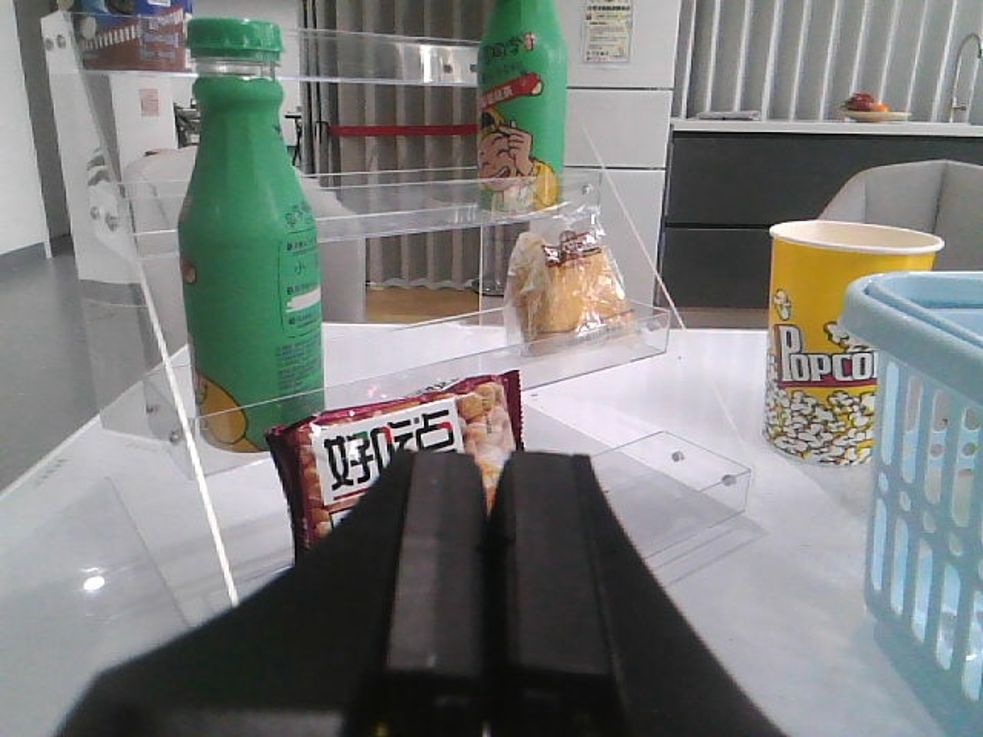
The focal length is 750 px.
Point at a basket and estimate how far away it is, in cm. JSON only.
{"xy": [922, 462], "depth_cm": 34.7}
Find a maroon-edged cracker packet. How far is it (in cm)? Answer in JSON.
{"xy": [364, 442], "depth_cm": 36.3}
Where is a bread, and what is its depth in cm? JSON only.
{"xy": [567, 294], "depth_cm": 50.3}
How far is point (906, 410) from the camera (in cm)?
35.6
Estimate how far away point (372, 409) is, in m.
0.371
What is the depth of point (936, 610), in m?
0.349
